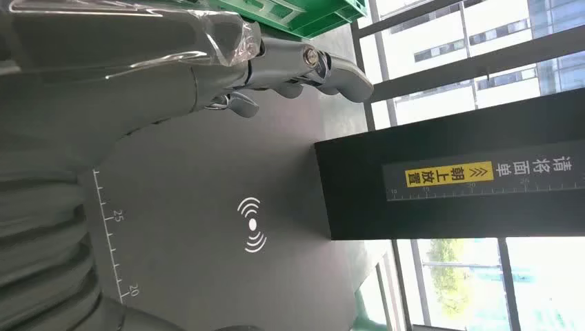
From the viewpoint of this photo, point <89, 178> is 16.9cm away.
A string stretched from point <90, 215> to point <89, 178> would measure 2.1cm.
From the lens, point <90, 215> is about 16.6cm away.
